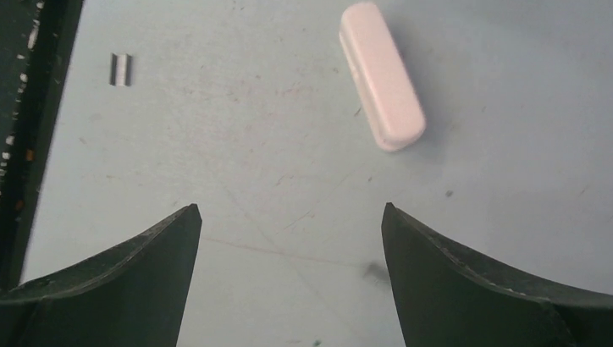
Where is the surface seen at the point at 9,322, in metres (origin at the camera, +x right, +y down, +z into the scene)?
(-0.040, 0.020, 0.048)

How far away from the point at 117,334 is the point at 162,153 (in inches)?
9.19

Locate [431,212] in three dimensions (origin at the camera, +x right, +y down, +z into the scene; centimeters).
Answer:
(9.7, 3.1, 28.7)

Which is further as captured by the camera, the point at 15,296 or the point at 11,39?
the point at 11,39

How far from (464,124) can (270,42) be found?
166mm

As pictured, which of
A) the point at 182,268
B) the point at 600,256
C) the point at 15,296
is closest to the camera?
the point at 15,296

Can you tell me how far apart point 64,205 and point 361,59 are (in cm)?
26.4

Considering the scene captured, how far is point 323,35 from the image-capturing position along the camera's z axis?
0.292 metres

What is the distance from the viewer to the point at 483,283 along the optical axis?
0.075 m

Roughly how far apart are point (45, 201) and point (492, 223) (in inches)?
14.23

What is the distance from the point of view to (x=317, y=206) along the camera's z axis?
0.289 metres

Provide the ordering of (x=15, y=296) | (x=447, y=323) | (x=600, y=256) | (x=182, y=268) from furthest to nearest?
(x=600, y=256), (x=182, y=268), (x=447, y=323), (x=15, y=296)

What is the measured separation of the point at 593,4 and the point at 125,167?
0.390 meters

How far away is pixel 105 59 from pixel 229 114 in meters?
0.115

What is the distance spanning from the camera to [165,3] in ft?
0.969

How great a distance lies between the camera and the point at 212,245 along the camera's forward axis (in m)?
0.290

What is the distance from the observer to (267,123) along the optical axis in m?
0.291

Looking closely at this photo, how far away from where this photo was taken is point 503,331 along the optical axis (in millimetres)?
65

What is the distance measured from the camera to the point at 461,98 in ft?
0.946

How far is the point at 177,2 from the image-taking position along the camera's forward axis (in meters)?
0.295

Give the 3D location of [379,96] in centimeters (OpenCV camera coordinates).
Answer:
(4.9, -5.3, 24.9)

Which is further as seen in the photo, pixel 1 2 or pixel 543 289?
pixel 1 2
